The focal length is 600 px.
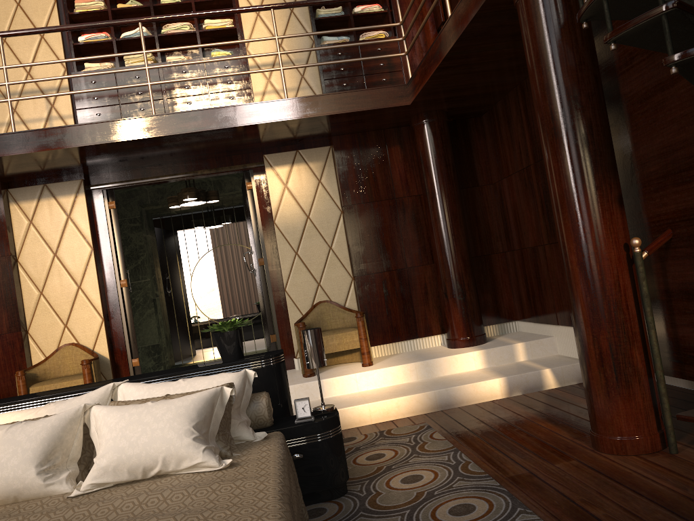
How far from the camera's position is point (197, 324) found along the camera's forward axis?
6889mm

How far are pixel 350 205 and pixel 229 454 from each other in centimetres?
318

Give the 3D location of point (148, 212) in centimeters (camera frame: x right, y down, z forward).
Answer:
(-226, -54, 682)

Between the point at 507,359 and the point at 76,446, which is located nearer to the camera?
the point at 76,446

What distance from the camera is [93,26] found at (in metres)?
4.36

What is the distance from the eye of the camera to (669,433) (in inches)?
101

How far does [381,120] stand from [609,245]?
2645 mm

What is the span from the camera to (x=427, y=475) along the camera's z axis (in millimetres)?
2788

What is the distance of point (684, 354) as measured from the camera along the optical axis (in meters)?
2.66

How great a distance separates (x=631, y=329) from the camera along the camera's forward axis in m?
2.65

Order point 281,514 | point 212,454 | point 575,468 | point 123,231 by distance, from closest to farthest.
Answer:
point 281,514
point 212,454
point 575,468
point 123,231

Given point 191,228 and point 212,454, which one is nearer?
point 212,454

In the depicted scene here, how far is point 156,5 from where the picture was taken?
5.27 meters

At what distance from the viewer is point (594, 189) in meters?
2.67

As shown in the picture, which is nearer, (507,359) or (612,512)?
(612,512)

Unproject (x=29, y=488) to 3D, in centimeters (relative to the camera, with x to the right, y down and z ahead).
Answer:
(-107, 77, 203)

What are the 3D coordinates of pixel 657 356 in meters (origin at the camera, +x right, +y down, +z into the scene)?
(1.33, 0.41, 2.58)

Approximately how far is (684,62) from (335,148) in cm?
344

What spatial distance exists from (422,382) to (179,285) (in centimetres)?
357

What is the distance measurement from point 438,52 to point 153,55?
2.80 m

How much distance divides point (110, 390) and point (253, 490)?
1.12m

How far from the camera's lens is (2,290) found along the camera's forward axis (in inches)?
187

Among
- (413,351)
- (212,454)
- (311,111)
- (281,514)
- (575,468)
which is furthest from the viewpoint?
(413,351)
